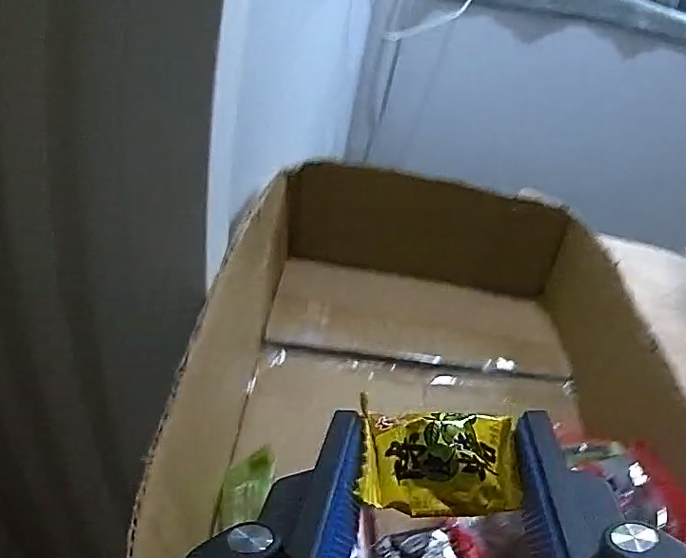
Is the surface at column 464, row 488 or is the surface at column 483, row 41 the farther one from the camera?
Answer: surface at column 483, row 41
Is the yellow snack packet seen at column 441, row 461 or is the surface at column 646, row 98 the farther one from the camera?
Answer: surface at column 646, row 98
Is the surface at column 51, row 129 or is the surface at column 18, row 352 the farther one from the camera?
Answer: surface at column 18, row 352
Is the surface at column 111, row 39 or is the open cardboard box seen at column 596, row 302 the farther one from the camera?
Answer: open cardboard box seen at column 596, row 302
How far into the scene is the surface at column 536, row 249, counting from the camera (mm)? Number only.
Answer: 321
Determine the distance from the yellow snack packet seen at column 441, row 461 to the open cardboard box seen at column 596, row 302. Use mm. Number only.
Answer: 186
